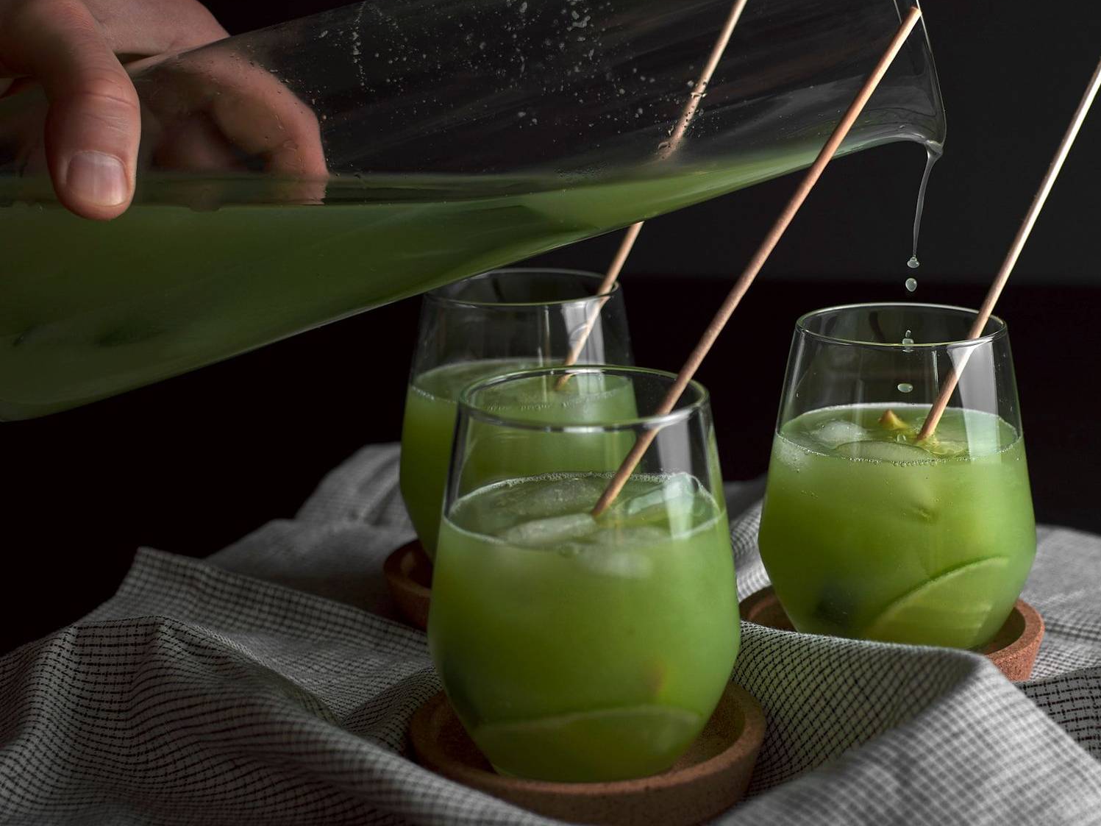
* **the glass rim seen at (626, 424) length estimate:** 6 cm
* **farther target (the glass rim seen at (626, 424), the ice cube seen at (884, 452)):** the ice cube
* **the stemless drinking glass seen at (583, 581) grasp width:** 7 cm
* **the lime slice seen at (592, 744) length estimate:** 6 cm
